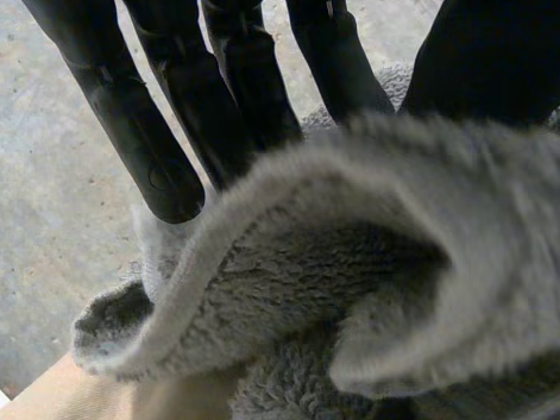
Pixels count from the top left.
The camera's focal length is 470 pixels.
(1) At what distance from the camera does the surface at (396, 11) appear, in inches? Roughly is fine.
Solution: 19 inches.
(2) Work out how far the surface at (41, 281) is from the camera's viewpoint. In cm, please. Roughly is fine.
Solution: 44 centimetres.
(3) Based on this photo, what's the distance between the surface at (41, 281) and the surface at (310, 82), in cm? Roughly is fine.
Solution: 32 centimetres.
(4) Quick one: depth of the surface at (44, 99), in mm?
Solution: 442 millimetres.
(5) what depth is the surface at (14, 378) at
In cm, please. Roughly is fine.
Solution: 43 centimetres.
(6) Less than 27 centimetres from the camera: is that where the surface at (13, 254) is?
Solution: No.
